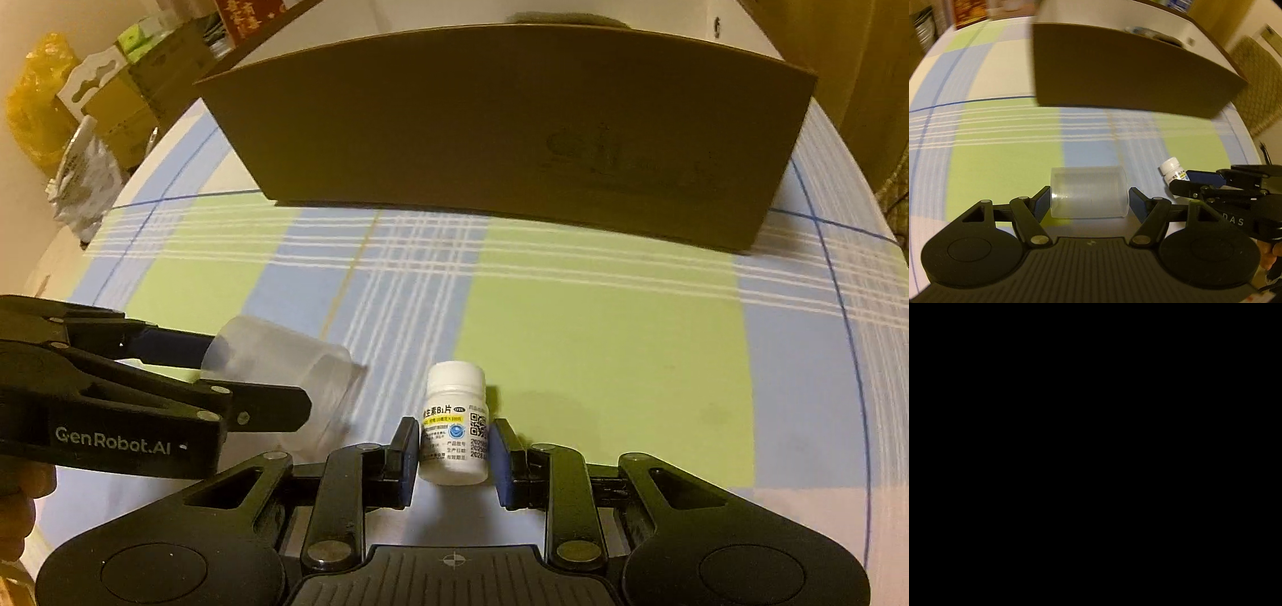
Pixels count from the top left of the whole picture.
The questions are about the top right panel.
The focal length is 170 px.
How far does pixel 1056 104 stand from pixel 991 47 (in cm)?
22.4

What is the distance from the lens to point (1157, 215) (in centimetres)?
8.0

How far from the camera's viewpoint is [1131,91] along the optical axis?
0.709ft

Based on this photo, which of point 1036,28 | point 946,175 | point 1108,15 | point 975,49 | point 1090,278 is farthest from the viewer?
point 1108,15

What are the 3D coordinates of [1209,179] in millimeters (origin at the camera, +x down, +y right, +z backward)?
(36, 137, -165)

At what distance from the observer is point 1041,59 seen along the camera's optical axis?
0.524 feet

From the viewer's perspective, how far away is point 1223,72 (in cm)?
17.5

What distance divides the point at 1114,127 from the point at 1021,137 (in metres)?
0.123

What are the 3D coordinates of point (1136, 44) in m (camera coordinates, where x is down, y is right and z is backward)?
(-0.106, 0.046, -0.150)

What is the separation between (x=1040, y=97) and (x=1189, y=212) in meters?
0.208

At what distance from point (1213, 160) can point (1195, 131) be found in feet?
0.202

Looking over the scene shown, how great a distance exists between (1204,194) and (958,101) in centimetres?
34.4

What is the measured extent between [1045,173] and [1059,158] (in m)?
0.024

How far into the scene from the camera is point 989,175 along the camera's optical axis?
0.172 m

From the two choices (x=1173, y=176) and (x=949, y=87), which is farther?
(x=949, y=87)

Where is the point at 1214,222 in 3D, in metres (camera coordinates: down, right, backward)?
(0.035, 0.057, -0.060)

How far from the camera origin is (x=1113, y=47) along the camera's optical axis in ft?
0.504

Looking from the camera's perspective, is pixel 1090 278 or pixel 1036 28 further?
pixel 1036 28

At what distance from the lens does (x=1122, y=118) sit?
0.244 metres

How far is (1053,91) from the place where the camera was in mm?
206

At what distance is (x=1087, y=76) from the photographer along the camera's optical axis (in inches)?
7.43

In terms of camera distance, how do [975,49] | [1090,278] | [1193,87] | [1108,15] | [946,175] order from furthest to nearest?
[1108,15]
[975,49]
[1193,87]
[946,175]
[1090,278]
